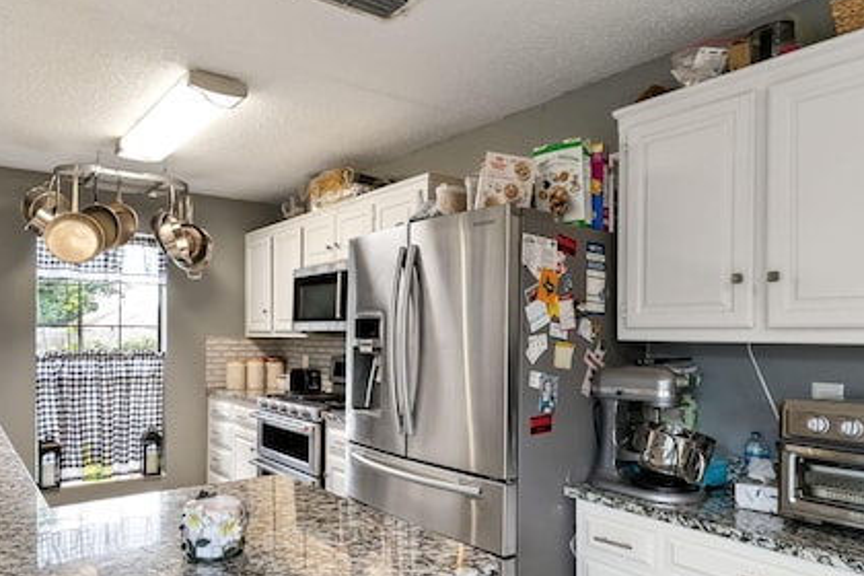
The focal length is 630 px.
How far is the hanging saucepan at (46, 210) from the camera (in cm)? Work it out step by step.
Edges: (25, 226), (63, 192)
True size ≈ 31.2 cm
Size in the image = √((63 − 25)² + (226 − 192)²) = 51 px
Distance = focal length × true size ÷ size in the image = 630 × 31.2 ÷ 51 = 385.4 cm
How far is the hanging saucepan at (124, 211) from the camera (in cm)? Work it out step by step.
Edges: (117, 183), (127, 243)
True size ≈ 37.1 cm
Size in the image = √((127 − 117)² + (243 − 183)²) = 61 px
Distance = focal length × true size ÷ size in the image = 630 × 37.1 ÷ 61 = 383.2 cm
